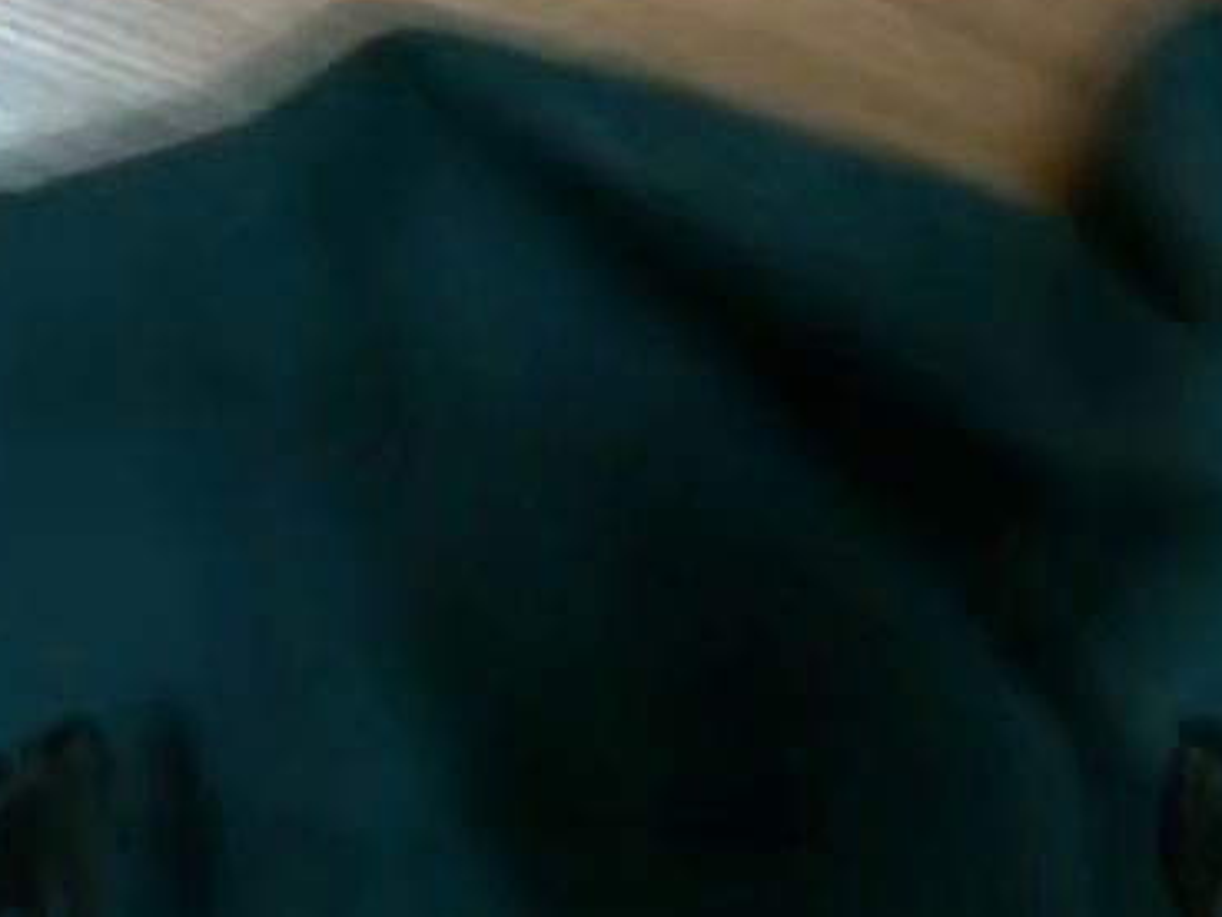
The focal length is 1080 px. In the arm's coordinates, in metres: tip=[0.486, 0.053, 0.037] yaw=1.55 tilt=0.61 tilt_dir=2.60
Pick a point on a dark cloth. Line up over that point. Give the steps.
Dark cloth: pixel (642, 509)
Where the gripper would land: (513, 663)
Gap right in the image ≈ 0.018 m
Gap up in the image ≈ 0.020 m
Image right, in the arm's axes = (cos(yaw), sin(yaw)) = (cos(1.55), sin(1.55)) = (0.021, 1.000)
Image up, in the arm's axes = (-sin(yaw), cos(yaw)) = (-1.000, 0.021)
Move = gap right × image right + gap up × image up = 0.018 × (0.021, 1.000) + 0.020 × (-1.000, 0.021) = (-0.020, 0.018) m
New position = tip + move = (0.486, 0.053) + (-0.020, 0.018) = (0.466, 0.071) m
Distance to move = √((-0.020)² + 0.018²) = 0.027 m
Already lined up (within 0.02 m)? 0.027 ≥ 0.02, so no
